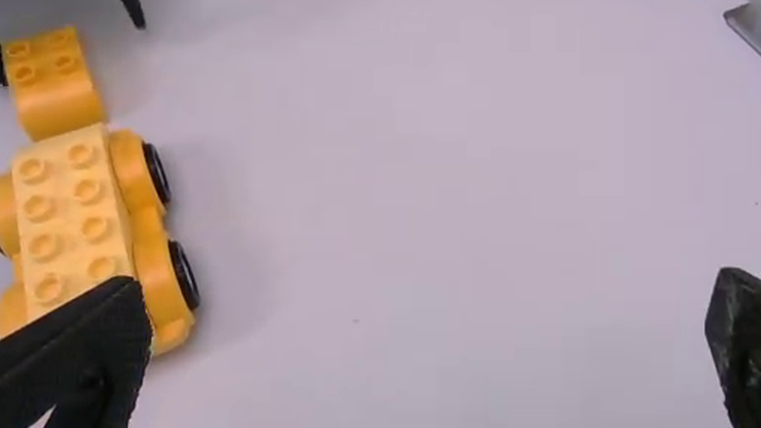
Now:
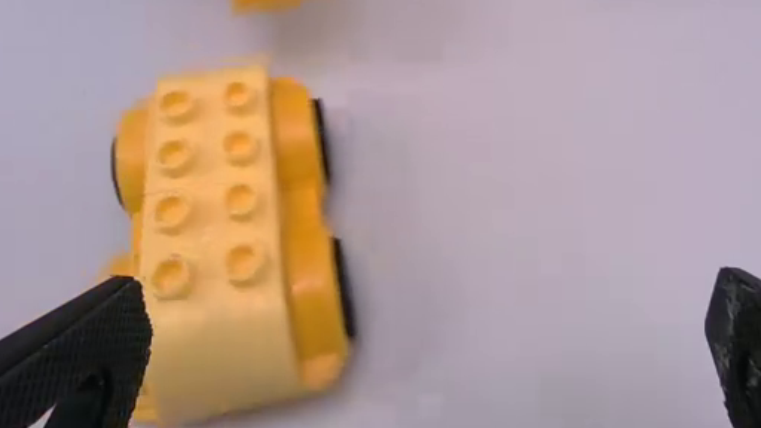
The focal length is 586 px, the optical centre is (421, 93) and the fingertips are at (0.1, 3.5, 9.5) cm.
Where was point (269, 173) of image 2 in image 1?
[114, 204]
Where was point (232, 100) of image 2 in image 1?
[76, 158]
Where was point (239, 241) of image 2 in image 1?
[97, 256]
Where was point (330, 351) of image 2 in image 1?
[178, 319]
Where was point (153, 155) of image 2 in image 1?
[21, 208]
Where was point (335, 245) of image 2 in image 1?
[173, 246]
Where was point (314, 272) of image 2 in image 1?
[158, 266]
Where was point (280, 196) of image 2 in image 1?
[126, 219]
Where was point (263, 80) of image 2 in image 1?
[100, 138]
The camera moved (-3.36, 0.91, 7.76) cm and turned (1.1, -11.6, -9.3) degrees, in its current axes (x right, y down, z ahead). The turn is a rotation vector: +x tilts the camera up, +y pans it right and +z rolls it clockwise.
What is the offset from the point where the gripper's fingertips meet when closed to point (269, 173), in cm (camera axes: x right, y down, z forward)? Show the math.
Same point in image 1: (114, 204)
Lens distortion: small, but the point shifts too little to triangulate reliably
Estimated depth ≈ 15.0 cm
Right of the camera = (x − centre x) × depth ÷ focal length = (269 − 421) × 15.0 ÷ 586 = -3.9 cm
Down from the camera = (y − centre y) × depth ÷ focal length = (173 − 93) × 15.0 ÷ 586 = 2.0 cm
From the fingertips = (right, down, depth) − fingertips = (-3.9, 2.0, 15.0) − (0.1, 3.5, 9.5) = (-4.0, -1.5, 5.5) cm
Would the fingertips close on that exact spot? no
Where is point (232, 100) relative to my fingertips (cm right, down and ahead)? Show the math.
Same point in image 1: (76, 158)
Lens distortion: small
With the camera's turn undone = (76, 158) rotated by (-1.1, 11.6, 9.3) degrees = (214, 120)
Shift in y = 120 − 100 = 20 px
Pixels from centre = 120 − 93 = 27 px
Depth = (focal length × move down − pixels from centre × move ahead) ÷ shift = (586 × 0.91 − 27 × 7.76) ÷ 20 = (533.26 − 209.52) ÷ 20 = 323.74 ÷ 20 = 16.2 cm
Right of the camera = (x − centre x) × depth ÷ focal length = (232 − 421) × 16.2 ÷ 586 = -5.2 cm
Down from the camera = (y − centre y) × depth ÷ focal length = (100 − 93) × 16.2 ÷ 586 = 0.2 cm
From the fingertips = (right, down, depth) − fingertips = (-5.2, 0.2, 16.2) − (0.1, 3.5, 9.5) = (-5.3, -3.3, 6.7) cm
Would the fingertips close on that exact spot? no
